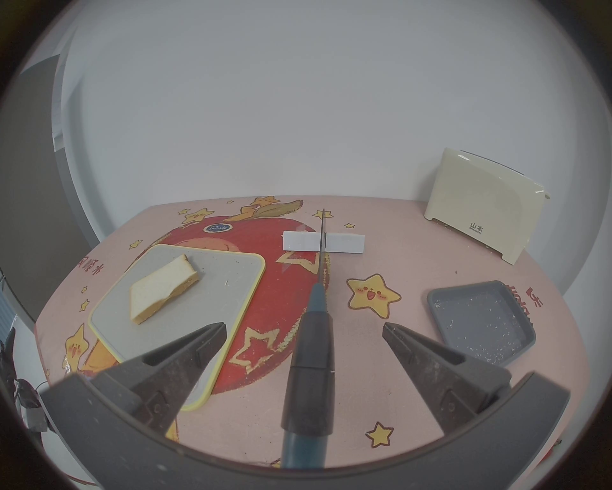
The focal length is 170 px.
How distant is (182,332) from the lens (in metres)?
0.130
